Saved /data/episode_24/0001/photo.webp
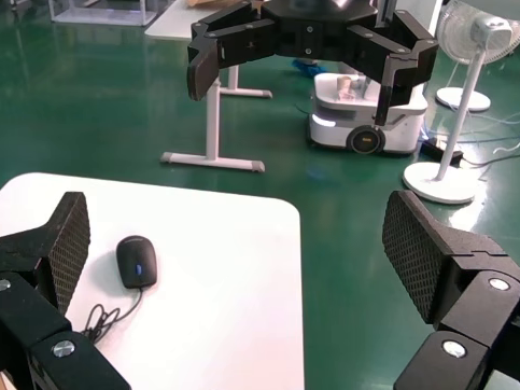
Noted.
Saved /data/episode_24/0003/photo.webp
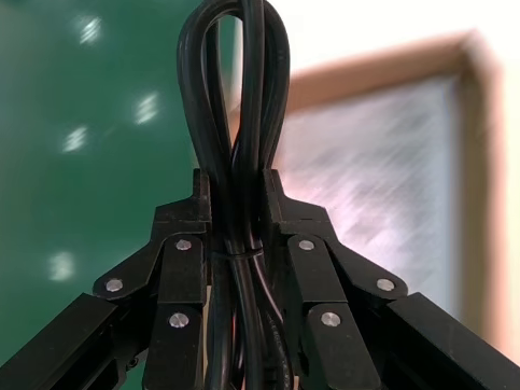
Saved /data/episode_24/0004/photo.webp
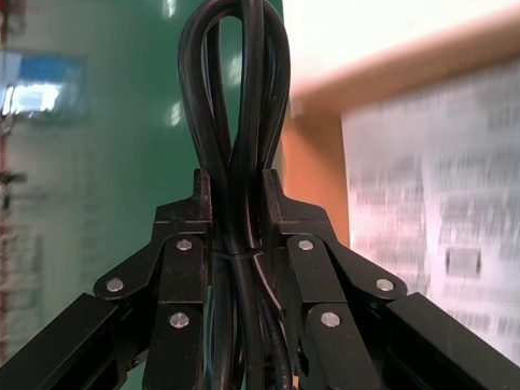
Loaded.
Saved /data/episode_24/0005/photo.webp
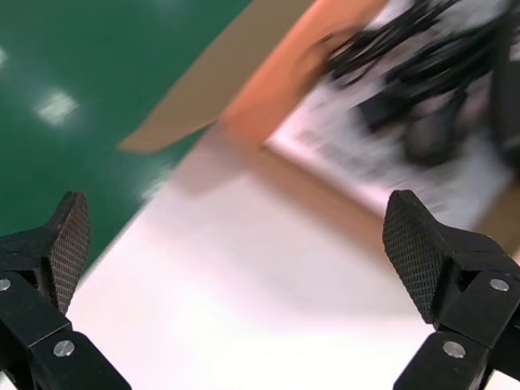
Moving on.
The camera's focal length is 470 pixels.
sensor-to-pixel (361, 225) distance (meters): 0.3
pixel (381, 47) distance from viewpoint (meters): 0.4
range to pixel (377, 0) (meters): 0.4
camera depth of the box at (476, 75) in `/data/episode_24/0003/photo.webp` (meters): 0.3
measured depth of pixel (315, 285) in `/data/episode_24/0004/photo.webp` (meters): 0.1
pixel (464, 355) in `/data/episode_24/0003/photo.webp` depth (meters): 0.1
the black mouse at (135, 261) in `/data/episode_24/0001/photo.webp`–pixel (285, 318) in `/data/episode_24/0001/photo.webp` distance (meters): 0.2
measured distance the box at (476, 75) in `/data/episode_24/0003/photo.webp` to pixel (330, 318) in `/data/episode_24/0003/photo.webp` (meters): 0.3
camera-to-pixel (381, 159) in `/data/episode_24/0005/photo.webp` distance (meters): 0.3
